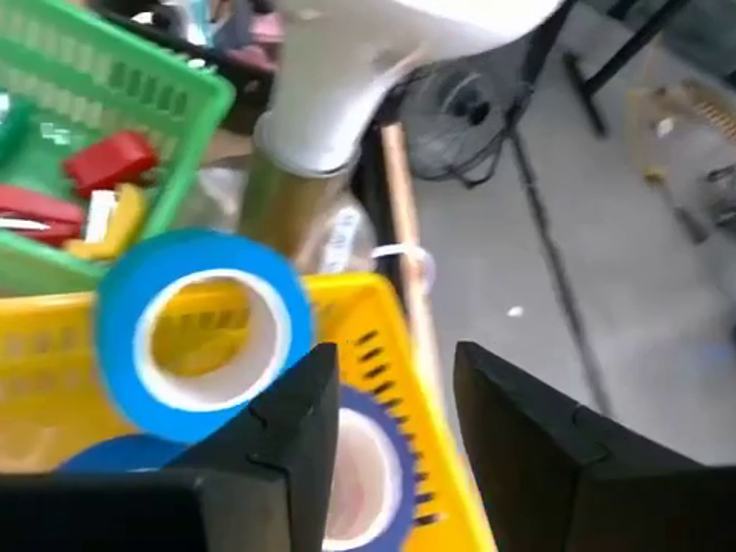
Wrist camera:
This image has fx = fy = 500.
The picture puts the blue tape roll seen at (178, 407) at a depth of 5.3 inches.
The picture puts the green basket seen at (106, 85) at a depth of 8.8 inches.
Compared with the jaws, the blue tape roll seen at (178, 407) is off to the left.
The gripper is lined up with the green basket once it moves 4.9 inches left and 2.3 inches up.
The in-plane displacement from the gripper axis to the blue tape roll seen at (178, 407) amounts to 2.3 inches left and 1.0 inches down.
